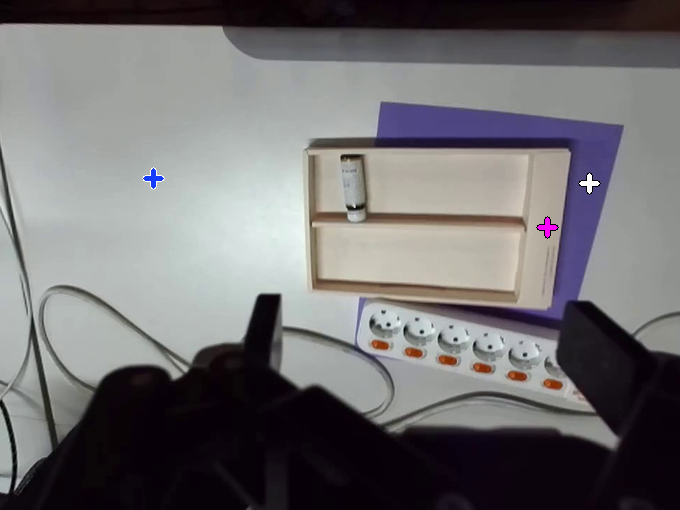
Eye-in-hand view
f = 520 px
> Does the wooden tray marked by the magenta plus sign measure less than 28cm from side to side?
Yep
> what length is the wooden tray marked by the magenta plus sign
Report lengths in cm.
29.4cm
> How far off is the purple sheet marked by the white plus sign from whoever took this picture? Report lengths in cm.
57.6cm
